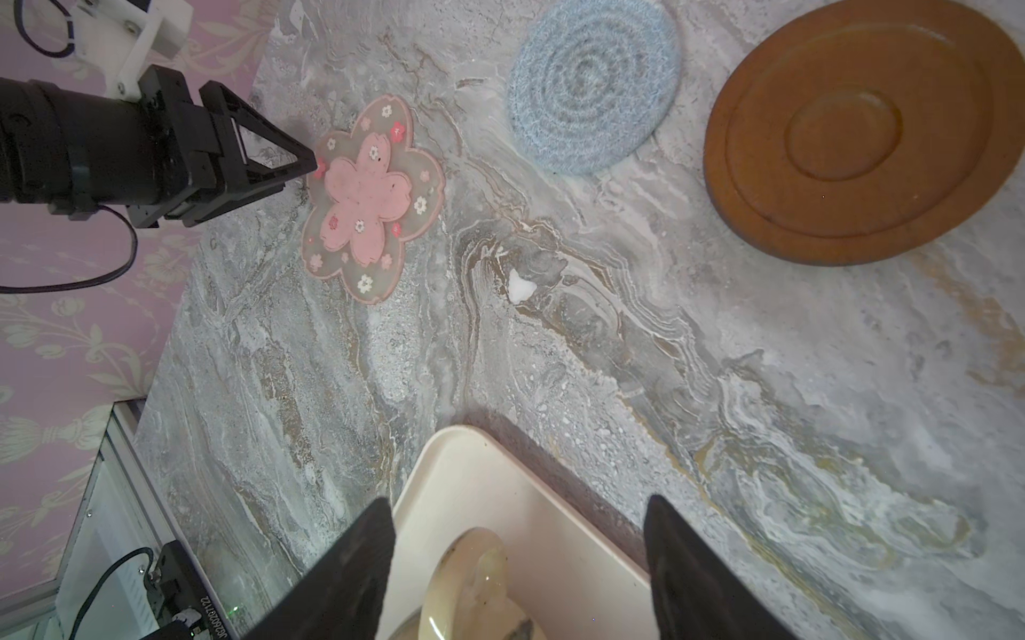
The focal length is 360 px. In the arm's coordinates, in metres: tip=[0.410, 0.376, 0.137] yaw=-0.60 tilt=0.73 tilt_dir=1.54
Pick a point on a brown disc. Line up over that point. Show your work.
Brown disc: at (866, 134)
Where the gripper would land: (602, 434)
Offset right in the image ≈ 0.121 m
Offset up in the image ≈ 0.130 m
Image right, in the arm's axes = (cos(yaw), sin(yaw)) = (cos(-0.60), sin(-0.60)) = (0.825, -0.565)
Image up, in the arm's axes = (-sin(yaw), cos(yaw)) = (0.565, 0.825)
Move = offset right × image right + offset up × image up = 0.121 × (0.825, -0.565) + 0.130 × (0.565, 0.825) = (0.173, 0.039) m
Goal = tip + move = (0.410, 0.376) + (0.173, 0.039) = (0.583, 0.415) m
Distance to move = √(0.173² + 0.039²) = 0.177 m
Already lined up (within 0.02 m)? 0.177 ≥ 0.02, so no
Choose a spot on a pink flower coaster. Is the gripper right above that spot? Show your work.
Pink flower coaster: at (375, 183)
Where the gripper would land: (602, 434)
Offset right in the image ≈ -0.174 m
Offset up in the image ≈ 0.171 m
Image right, in the arm's axes = (cos(yaw), sin(yaw)) = (cos(-0.60), sin(-0.60)) = (0.825, -0.565)
Image up, in the arm's axes = (-sin(yaw), cos(yaw)) = (0.565, 0.825)
Move = offset right × image right + offset up × image up = -0.174 × (0.825, -0.565) + 0.171 × (0.565, 0.825) = (-0.047, 0.239) m
Goal = tip + move = (0.410, 0.376) + (-0.047, 0.239) = (0.363, 0.615) m
Distance to move = √((-0.047)² + 0.239²) = 0.244 m
Lined up (within 0.02 m)? 0.244 ≥ 0.02, so no
